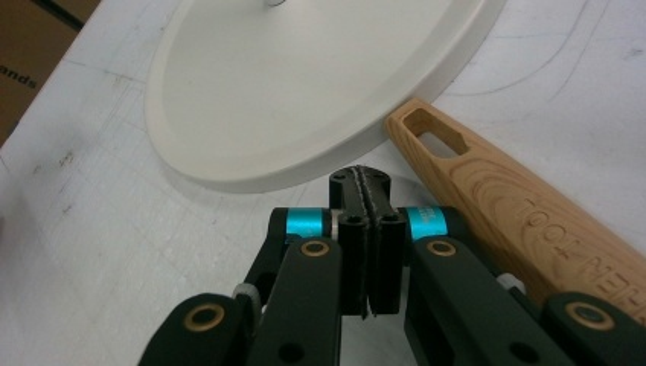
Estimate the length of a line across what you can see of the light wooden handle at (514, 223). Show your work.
Physical size ≈ 1.9 cm
Opposite edges: (491, 255), (546, 183)
Size in pixels = √((546 − 491)² + (255 − 183)²) = 91 px
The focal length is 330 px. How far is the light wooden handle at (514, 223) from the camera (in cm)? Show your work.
Distance from the camera = focal length × physical size / size in pixels = 330 × 1.9 / 91 = 6.9 cm
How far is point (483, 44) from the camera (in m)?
0.112
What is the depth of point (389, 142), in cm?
11.6
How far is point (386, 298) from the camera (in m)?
0.074
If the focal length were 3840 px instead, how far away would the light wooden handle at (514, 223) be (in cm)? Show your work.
Distance from the camera = focal length × physical size / size in pixels = 3840 × 1.9 / 91 = 80.2 cm
